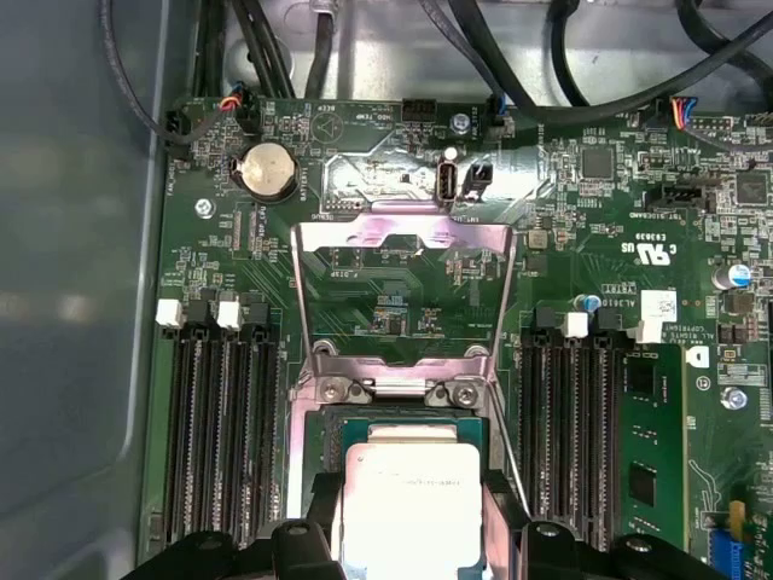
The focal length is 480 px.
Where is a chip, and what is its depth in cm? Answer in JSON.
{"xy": [643, 480], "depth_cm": 15.2}
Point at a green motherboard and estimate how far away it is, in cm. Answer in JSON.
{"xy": [637, 398], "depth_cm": 15.7}
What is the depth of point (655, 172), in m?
0.18
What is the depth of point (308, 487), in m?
0.17
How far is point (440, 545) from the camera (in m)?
0.15
